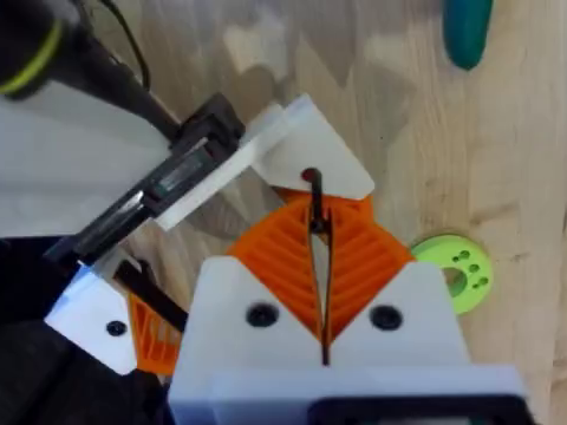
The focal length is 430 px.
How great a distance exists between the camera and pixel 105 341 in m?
0.24

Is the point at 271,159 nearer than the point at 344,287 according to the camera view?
No

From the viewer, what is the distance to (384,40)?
33.3 cm

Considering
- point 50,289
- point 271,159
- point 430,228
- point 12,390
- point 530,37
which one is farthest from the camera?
point 12,390

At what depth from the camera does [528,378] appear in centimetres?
48.5

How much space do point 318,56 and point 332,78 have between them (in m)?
0.02

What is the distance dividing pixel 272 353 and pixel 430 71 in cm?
29.1

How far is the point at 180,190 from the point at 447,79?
10.07 inches

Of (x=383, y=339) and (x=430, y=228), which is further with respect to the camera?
(x=430, y=228)

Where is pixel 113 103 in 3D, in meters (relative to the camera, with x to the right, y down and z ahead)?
(-0.067, -0.043, 0.175)

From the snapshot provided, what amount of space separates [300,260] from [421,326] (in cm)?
5.2

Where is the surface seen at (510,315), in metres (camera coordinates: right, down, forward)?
(0.242, 0.110, 0.445)

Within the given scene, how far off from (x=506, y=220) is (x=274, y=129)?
0.30 m

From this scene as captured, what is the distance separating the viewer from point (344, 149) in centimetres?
20.0

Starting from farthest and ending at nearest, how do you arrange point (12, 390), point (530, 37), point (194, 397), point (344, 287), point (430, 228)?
point (12, 390)
point (430, 228)
point (530, 37)
point (344, 287)
point (194, 397)

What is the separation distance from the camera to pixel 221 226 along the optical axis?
418mm

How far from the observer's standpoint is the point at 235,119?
0.676 feet

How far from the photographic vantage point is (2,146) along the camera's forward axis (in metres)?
0.12

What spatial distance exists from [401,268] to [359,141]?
0.746 ft

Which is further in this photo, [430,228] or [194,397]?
[430,228]

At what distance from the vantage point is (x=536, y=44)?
32.6 centimetres

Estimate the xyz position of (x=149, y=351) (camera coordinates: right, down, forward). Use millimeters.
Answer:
(-75, 78, 250)

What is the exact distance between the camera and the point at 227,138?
0.18 m
